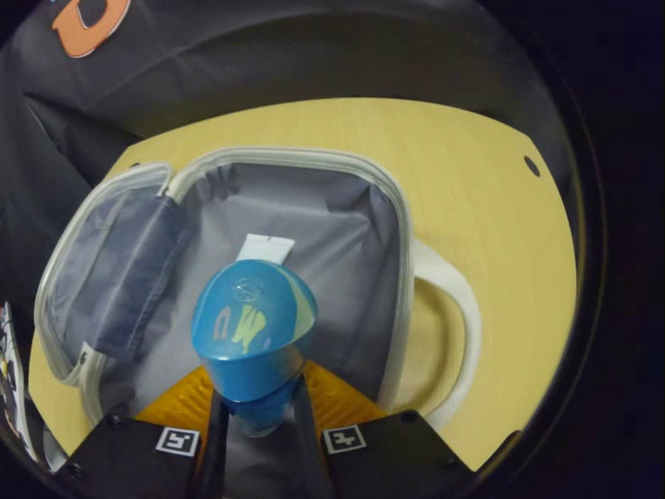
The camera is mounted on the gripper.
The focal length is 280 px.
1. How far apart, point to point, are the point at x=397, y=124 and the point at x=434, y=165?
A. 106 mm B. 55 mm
A
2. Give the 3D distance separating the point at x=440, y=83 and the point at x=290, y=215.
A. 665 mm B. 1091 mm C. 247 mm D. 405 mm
D
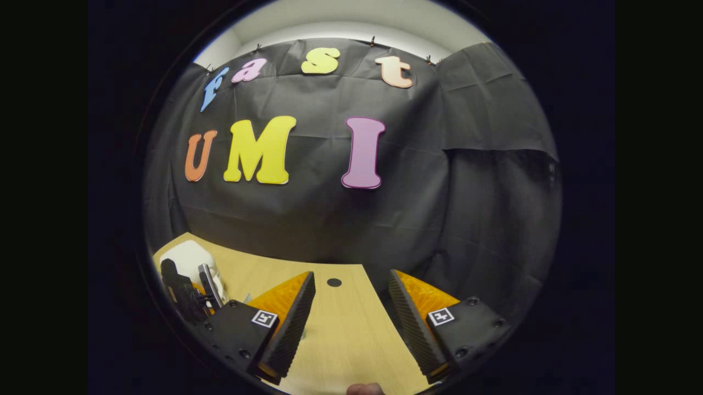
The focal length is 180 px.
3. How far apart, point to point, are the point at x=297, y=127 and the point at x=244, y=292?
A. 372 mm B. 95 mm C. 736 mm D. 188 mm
C
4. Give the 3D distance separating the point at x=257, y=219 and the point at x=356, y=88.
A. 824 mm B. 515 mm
A
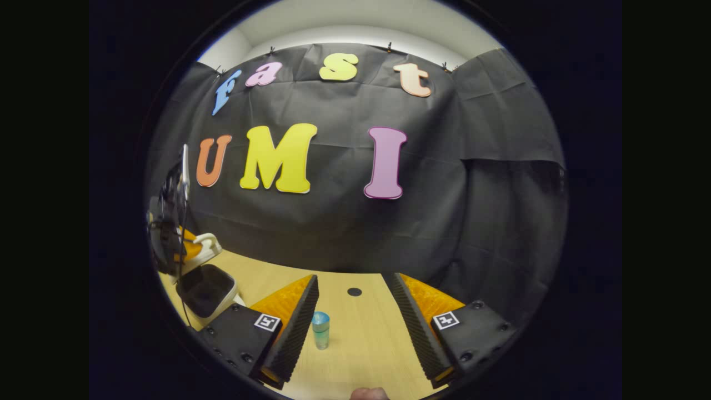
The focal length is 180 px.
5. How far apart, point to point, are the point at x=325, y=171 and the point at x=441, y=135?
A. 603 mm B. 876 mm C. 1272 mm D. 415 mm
A
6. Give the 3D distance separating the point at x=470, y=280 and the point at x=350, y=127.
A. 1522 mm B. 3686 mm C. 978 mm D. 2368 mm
C
